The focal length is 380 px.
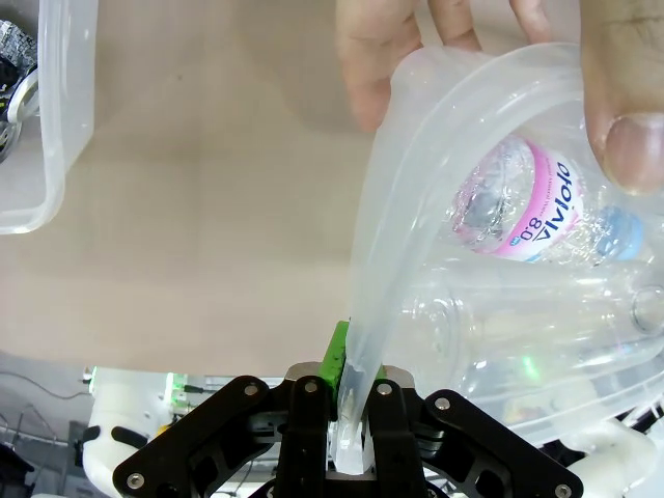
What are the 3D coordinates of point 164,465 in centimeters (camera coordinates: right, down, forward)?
(-4.1, 5.2, 7.6)

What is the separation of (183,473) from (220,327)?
1.032ft

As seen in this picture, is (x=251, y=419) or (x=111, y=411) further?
(x=111, y=411)

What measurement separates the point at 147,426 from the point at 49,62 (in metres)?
0.508

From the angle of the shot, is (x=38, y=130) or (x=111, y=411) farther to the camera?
(x=111, y=411)

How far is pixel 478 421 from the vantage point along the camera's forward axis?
0.309 ft

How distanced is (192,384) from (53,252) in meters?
0.393

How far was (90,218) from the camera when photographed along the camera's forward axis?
283 mm

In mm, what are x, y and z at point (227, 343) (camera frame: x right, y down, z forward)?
(-114, 98, 394)

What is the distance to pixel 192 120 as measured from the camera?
25.1 cm

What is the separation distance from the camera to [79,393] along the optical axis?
174.4 cm

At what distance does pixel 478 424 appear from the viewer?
0.304 ft

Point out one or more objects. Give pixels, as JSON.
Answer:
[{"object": "pink label", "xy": [540, 213]}]

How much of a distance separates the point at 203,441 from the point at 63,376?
2232 mm

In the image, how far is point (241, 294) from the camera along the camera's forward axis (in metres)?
0.354

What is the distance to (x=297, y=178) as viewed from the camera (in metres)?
0.291

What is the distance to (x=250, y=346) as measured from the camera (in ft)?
1.314

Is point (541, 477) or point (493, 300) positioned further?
point (493, 300)
